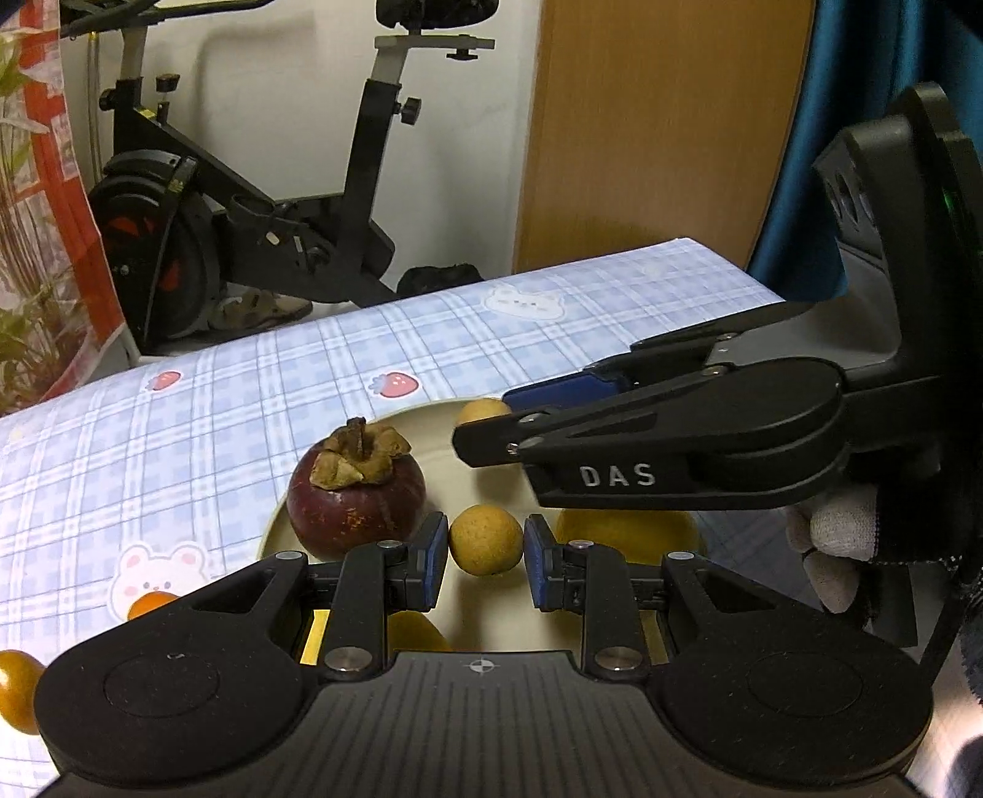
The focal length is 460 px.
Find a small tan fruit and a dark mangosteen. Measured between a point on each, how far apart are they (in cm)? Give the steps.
Small tan fruit: at (486, 539), depth ≈ 13.4 cm
Dark mangosteen: at (357, 498), depth ≈ 15.6 cm
Difference across the image ≈ 4.6 cm
Depth difference = 15.6 − 13.4 = 2.2 cm
Distance = √(difference across the image² + depth difference²) = √(4.6² + 2.2²) = 5.1 cm
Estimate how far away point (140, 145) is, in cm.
62.9
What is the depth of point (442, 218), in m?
1.08
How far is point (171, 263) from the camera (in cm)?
82.1
